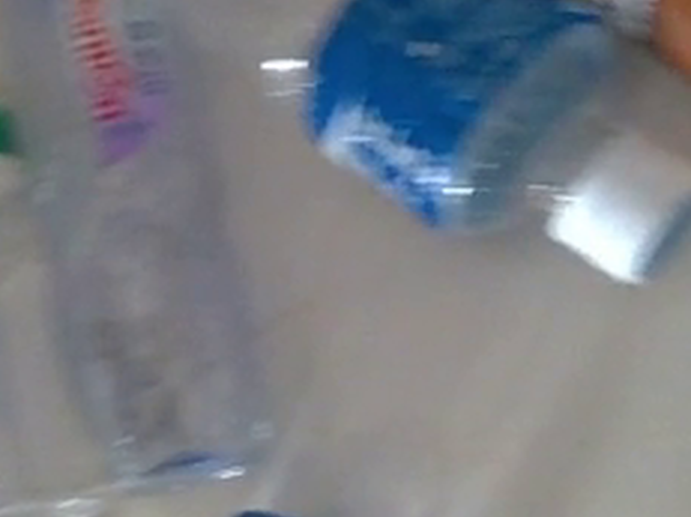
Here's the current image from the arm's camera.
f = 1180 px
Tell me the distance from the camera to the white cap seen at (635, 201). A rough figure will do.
253mm.
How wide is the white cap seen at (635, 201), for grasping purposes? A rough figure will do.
26mm.
